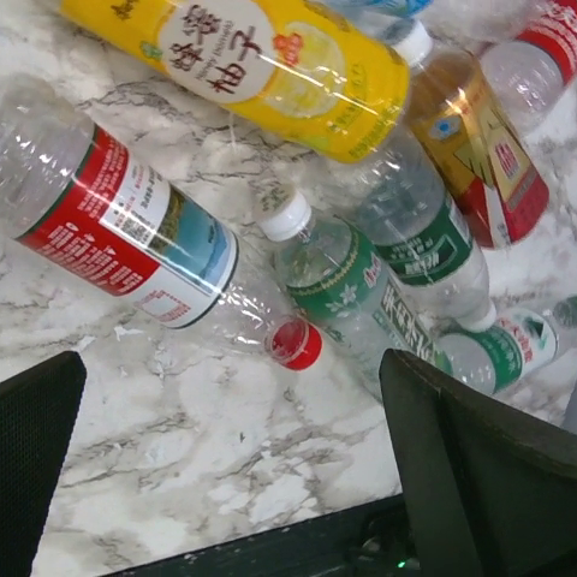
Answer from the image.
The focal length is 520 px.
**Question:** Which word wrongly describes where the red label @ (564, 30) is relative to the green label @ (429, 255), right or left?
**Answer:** Left

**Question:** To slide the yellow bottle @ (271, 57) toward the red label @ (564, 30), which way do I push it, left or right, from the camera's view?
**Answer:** Right

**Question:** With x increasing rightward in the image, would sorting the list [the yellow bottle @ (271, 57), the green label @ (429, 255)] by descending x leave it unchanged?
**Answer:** No

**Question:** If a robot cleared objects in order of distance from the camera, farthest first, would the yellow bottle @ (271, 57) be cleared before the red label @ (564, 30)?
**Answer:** No

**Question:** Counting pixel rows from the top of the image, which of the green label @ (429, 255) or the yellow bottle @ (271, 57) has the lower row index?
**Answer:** The yellow bottle

